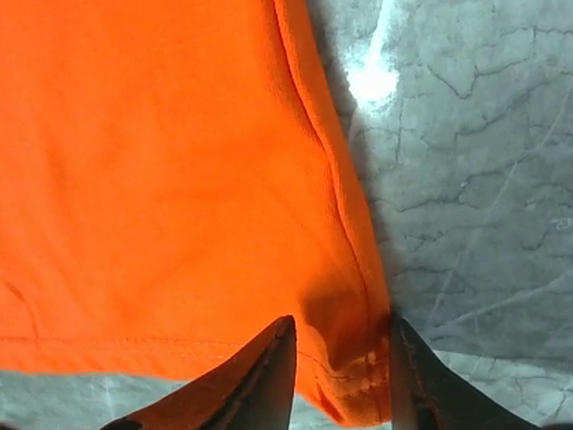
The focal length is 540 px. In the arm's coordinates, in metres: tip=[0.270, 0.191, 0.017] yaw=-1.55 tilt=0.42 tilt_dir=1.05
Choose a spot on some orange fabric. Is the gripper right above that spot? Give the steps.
Orange fabric: at (137, 189)
Going straight down, the gripper lands at: (340, 329)
Error right in the picture ≈ -0.060 m
Error up in the picture ≈ 0.031 m
Picture right, in the arm's axes = (cos(yaw), sin(yaw)) = (cos(-1.55), sin(-1.55)) = (0.021, -1.000)
Picture up, in the arm's axes = (-sin(yaw), cos(yaw)) = (1.000, 0.021)
Move = error right * picture right + error up * picture up = -0.060 * (0.021, -1.000) + 0.031 * (1.000, 0.021) = (0.030, 0.061) m
New position = tip + move = (0.270, 0.191) + (0.030, 0.061) = (0.300, 0.252) m
Length of the move = sqrt(0.030^2 + 0.061^2) = 0.068 m
Lined up (within 0.02 m)? 0.068 >= 0.02, so no
